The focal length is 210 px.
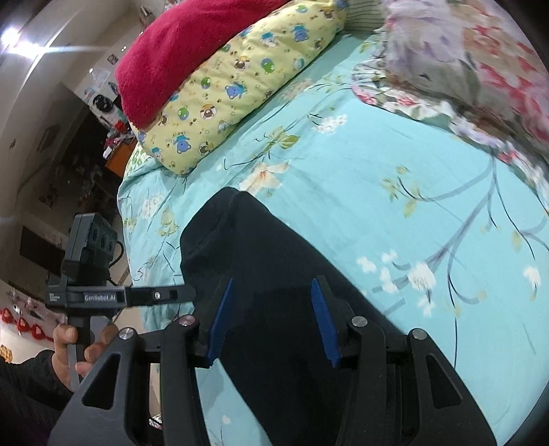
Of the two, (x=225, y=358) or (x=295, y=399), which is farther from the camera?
(x=225, y=358)

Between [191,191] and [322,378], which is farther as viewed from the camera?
[191,191]

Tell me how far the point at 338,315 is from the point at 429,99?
267 mm

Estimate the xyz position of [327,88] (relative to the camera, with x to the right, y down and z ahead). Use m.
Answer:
(0.087, -0.220, 0.278)

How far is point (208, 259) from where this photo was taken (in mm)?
218

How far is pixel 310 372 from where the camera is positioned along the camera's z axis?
0.142 m

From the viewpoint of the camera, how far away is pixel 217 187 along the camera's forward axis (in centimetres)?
32.0

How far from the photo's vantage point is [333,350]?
0.230ft

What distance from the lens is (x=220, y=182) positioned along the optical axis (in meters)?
0.320

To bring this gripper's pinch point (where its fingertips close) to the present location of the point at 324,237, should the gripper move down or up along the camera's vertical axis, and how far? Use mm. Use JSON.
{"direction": "up", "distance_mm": 25}

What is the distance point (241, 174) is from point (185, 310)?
20.8cm

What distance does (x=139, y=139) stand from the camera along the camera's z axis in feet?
1.148

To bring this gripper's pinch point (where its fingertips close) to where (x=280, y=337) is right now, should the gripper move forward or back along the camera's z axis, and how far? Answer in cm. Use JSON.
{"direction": "forward", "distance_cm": 3.7}

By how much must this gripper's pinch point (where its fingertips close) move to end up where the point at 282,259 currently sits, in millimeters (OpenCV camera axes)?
(8, -6, 59)

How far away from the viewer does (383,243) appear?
165 millimetres

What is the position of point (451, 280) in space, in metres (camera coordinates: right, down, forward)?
(0.142, 0.043, 0.119)

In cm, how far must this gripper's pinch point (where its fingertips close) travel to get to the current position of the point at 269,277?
6.0

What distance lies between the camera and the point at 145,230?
408 millimetres

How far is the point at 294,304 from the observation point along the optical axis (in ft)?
0.560

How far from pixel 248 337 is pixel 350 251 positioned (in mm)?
124

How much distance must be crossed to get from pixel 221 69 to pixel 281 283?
14.60 inches

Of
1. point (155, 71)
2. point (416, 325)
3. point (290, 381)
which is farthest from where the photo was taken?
point (155, 71)

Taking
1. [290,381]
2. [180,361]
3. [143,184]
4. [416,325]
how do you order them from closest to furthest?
[180,361], [416,325], [290,381], [143,184]

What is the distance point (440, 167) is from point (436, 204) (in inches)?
1.67

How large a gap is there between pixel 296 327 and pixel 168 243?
270 millimetres

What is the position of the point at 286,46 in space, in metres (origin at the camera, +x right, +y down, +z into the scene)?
(0.024, -0.322, 0.277)

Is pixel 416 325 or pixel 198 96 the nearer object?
pixel 416 325
